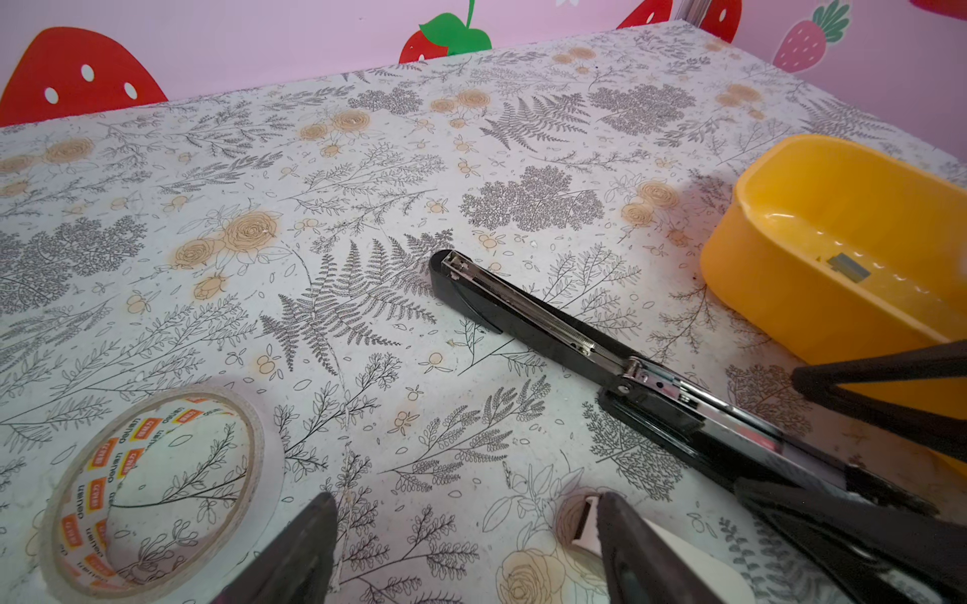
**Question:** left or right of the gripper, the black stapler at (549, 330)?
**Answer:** Right

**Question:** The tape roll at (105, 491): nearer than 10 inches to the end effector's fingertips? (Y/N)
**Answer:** Y

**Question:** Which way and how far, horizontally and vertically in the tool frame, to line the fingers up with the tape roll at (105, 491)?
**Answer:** 7.2 inches to the left, 2.4 inches down

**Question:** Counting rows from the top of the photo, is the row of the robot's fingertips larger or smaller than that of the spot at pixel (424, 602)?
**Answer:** Smaller

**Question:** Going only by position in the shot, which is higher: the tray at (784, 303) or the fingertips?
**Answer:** The tray at (784, 303)

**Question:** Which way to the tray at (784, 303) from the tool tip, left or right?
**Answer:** Right

